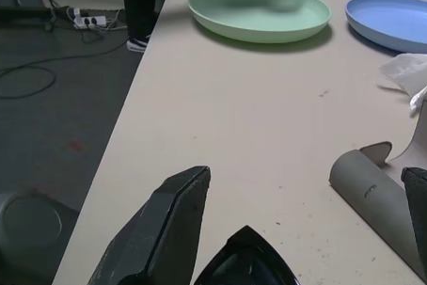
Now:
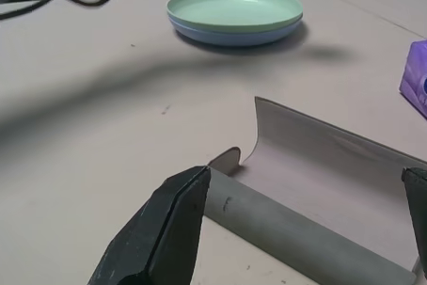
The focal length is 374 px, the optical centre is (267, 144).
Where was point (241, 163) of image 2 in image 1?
[389, 159]
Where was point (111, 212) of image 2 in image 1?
[259, 165]
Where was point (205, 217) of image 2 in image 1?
[342, 198]
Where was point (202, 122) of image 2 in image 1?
[356, 114]
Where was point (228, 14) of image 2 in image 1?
[402, 21]
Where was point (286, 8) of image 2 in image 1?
out of view
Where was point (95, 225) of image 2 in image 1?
[244, 172]
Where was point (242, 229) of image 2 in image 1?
[376, 220]
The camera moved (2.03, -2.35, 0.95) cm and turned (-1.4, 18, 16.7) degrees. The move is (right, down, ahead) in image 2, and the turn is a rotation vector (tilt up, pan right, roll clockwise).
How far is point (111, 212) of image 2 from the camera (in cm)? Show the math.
Same point in image 1: (259, 165)
Lens distortion: small
Corrected for the turn = (259, 165) rotated by (1.4, -18, -16.7) degrees = (144, 176)
Shift in y = 176 - 212 = -36 px
Pixels from centre = 176 - 144 = 32 px
Depth = (focal length × move down - pixels from centre × move ahead) / shift = (374 × (-2.35) - 32 × 0.95) / (-36) = (-878.9 - 30.4) / (-36) = -909.3 / (-36) = 25.3 cm
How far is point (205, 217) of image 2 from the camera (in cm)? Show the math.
Same point in image 1: (342, 198)
Lens distortion: small
Corrected for the turn = (342, 198) rotated by (1.4, -18, -16.7) degrees = (236, 181)
Shift in y = 181 - 217 = -36 px
Pixels from centre = 181 - 144 = 37 px
Depth = (focal length × move down - pixels from centre × move ahead) / shift = (374 × (-2.35) - 37 × 0.95) / (-36) = (-878.9 - 35.15) / (-36) = -914.05 / (-36) = 25.4 cm
